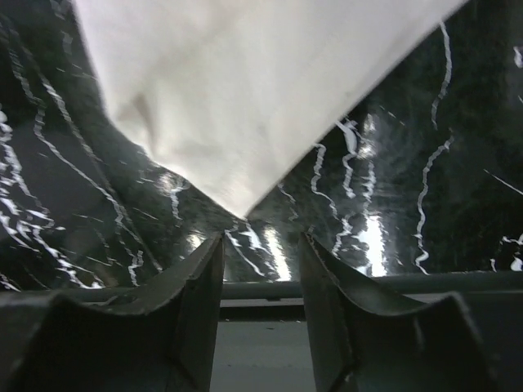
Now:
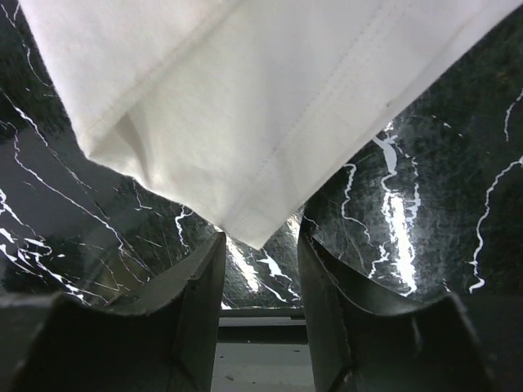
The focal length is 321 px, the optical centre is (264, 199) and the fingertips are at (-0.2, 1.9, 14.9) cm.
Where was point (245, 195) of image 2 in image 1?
[234, 168]
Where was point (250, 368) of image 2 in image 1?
[226, 349]
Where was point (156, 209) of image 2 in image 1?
[156, 182]
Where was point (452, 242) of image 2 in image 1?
[400, 217]
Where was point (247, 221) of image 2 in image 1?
[234, 193]
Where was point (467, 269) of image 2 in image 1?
[413, 241]
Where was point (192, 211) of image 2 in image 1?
[188, 184]
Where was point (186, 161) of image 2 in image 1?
[187, 136]
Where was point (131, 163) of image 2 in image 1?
[143, 134]
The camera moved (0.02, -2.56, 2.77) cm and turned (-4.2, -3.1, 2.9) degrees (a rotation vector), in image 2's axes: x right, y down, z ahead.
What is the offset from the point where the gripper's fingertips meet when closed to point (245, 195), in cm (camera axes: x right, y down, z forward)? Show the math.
Same point in image 1: (234, 168)
Lens distortion: small
Corrected for the turn = (234, 168) rotated by (4.2, 3.1, -2.9) degrees = (249, 145)
Parallax in y = 145 - 195 = -50 px
Pixels from centre = 145 - 199 = -54 px
Depth = (focal length * move down - pixels from centre * move ahead) / parallax = (321 * (-2.56) - (-54) * 2.77) / (-50) = (-821.76 - (-149.58)) / (-50) = -672.18 / (-50) = 13.4 cm
Right of the camera = (x - centre x) * depth / focal length = (245 - 264) * 13.4 / 321 = -0.8 cm
Down from the camera = (y - centre y) * depth / focal length = (195 - 199) * 13.4 / 321 = -0.2 cm
From the fingertips = (right, down, depth) - fingertips = (-0.8, -0.2, 13.4) - (-0.2, 1.9, 14.9) = (-0.6, -2.1, -1.5) cm
If I closed now, would that point be between the fingertips? no
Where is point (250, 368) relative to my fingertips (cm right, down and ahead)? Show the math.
Same point in image 1: (226, 349)
Lens distortion: small
Corrected for the turn = (226, 349) rotated by (4.2, 3.1, -2.9) degrees = (251, 322)
Parallax in y = 322 - 368 = -46 px
Pixels from centre = 322 - 199 = 123 px
Depth = (focal length * move down - pixels from centre * move ahead) / parallax = (321 * (-2.56) - 123 * 2.77) / (-46) = (-821.76 - 340.71) / (-46) = -1162.47 / (-46) = 25.3 cm
Right of the camera = (x - centre x) * depth / focal length = (250 - 264) * 25.3 / 321 = -1.1 cm
Down from the camera = (y - centre y) * depth / focal length = (368 - 199) * 25.3 / 321 = 13.3 cm
From the fingertips = (right, down, depth) - fingertips = (-1.1, 13.3, 25.3) - (-0.2, 1.9, 14.9) = (-0.9, 11.4, 10.4) cm
If I closed now, would that point be between the fingertips? no
